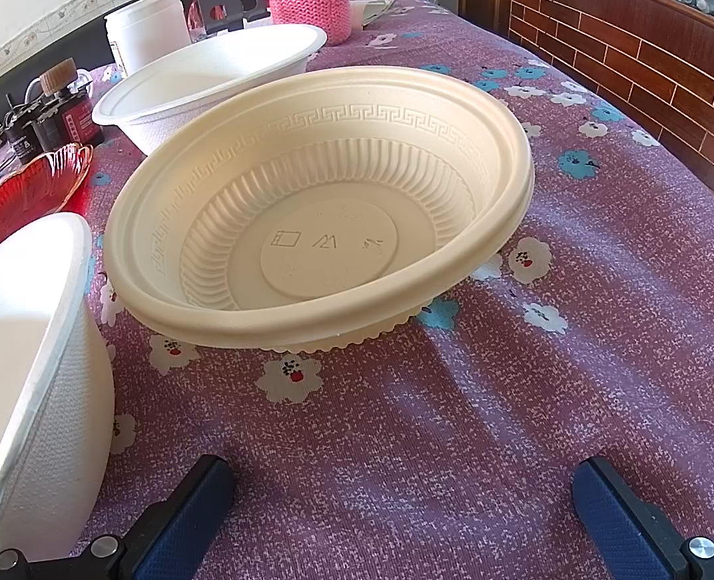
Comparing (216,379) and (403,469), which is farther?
(216,379)

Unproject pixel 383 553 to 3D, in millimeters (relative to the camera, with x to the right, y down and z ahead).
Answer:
(6, 68, 90)

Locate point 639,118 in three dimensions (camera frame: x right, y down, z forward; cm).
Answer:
(57.7, -39.0, 66.0)

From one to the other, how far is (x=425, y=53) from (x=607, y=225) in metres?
0.230

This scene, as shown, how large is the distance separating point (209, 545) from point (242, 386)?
53 mm

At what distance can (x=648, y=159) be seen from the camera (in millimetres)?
176

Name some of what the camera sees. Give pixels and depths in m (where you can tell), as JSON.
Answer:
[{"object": "white cup", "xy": [146, 31]}, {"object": "cream bowl", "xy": [316, 208], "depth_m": 0.178}, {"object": "brick-patterned wooden counter", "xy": [676, 81], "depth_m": 0.533}]

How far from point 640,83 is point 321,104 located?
0.821 meters

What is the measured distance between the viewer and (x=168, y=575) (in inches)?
2.60

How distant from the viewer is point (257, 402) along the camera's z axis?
0.124 meters

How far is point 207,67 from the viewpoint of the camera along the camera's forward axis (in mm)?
264

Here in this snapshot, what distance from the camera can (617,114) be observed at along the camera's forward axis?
8.00 inches

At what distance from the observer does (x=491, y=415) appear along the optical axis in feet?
0.365

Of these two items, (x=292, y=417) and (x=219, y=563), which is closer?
(x=219, y=563)

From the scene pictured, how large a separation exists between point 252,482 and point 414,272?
0.076 m

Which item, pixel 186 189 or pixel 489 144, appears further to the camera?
pixel 186 189

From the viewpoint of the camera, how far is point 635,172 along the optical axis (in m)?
0.172

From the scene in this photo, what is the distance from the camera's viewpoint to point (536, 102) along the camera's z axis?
0.737ft
